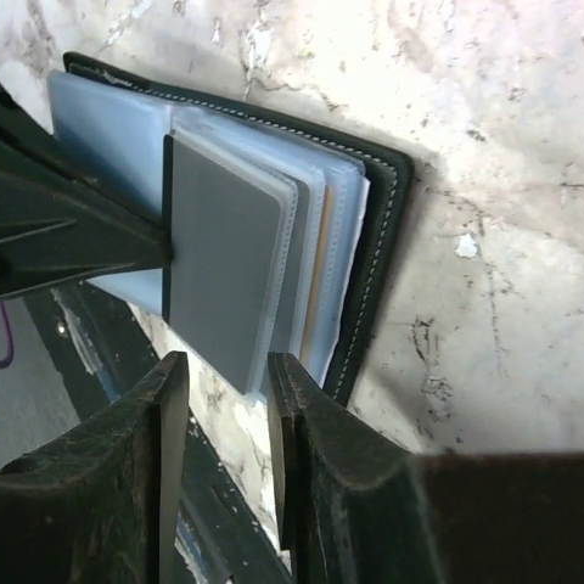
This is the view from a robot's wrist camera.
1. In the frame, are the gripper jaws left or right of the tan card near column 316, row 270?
left
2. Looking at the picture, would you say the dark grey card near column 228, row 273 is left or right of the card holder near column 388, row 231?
left
